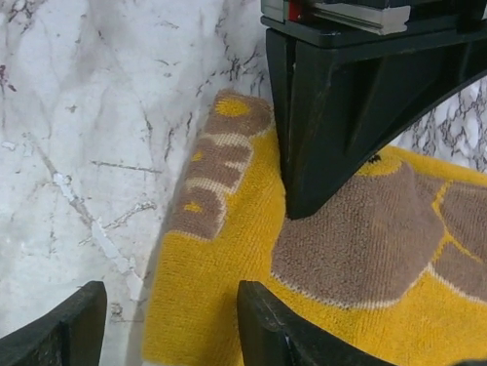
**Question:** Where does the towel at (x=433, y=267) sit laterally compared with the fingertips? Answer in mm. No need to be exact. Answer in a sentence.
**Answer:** It's 124 mm right.

